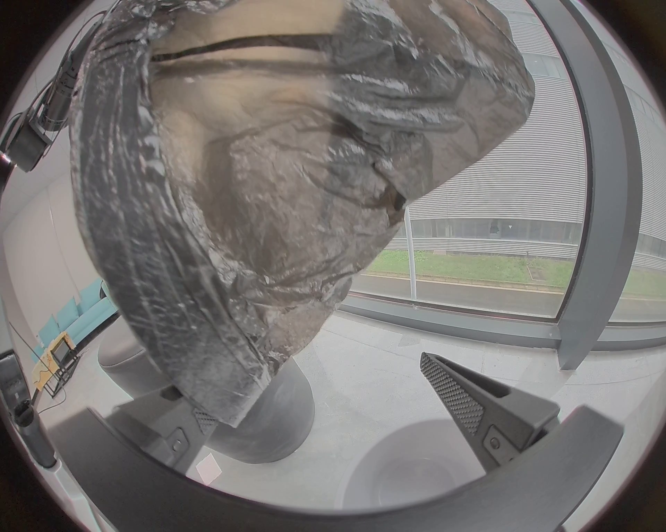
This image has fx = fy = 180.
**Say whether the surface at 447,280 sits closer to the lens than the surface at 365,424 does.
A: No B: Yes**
A: No

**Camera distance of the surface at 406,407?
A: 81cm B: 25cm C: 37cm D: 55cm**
C: 37cm

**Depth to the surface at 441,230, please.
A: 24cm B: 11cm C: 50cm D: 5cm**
C: 50cm

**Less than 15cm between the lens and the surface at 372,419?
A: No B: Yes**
A: No

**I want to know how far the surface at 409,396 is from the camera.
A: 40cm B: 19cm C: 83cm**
A: 40cm

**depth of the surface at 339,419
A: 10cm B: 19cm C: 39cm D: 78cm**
C: 39cm

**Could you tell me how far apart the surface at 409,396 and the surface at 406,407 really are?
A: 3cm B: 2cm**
A: 3cm

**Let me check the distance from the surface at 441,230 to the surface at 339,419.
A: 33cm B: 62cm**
B: 62cm

